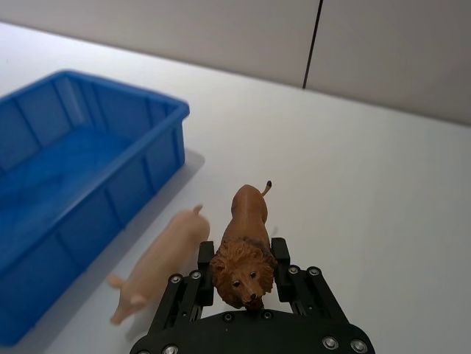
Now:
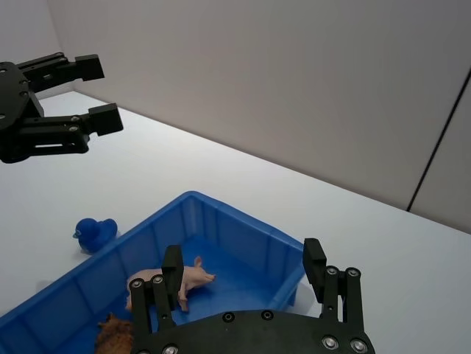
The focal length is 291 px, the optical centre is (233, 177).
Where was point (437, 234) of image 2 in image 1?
[326, 103]
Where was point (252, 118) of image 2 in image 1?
[145, 12]
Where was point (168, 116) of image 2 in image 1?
[56, 26]
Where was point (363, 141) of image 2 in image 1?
[254, 19]
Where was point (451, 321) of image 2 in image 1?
[326, 160]
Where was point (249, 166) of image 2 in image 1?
[149, 65]
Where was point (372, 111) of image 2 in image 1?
out of view
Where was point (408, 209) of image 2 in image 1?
[304, 86]
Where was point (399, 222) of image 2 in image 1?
[293, 96]
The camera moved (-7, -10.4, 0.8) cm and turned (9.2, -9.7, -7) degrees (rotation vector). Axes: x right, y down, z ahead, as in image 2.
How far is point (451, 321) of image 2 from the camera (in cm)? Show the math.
Same point in image 1: (326, 160)
Lens distortion: small
Corrected for the turn = (326, 160) rotated by (-9.2, 9.7, 7) degrees = (383, 223)
Shift in y = 223 - 321 = -98 px
Pixels from centre = 223 - 177 = 46 px
Depth = (focal length * move down - pixels from centre * move ahead) / shift = (291 * (-10.4) - 46 * 0.8) / (-98) = (-3026.4 - 36.8) / (-98) = -3063.2 / (-98) = 31.3 cm
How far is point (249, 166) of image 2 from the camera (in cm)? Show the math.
Same point in image 1: (149, 65)
Lens distortion: small
Corrected for the turn = (149, 65) rotated by (-9.2, 9.7, 7) degrees = (213, 113)
Shift in y = 113 - 166 = -53 px
Pixels from centre = 113 - 177 = -64 px
Depth = (focal length * move down - pixels from centre * move ahead) / shift = (291 * (-10.4) - (-64) * 0.8) / (-53) = (-3026.4 - (-51.2)) / (-53) = -2975.2 / (-53) = 56.1 cm
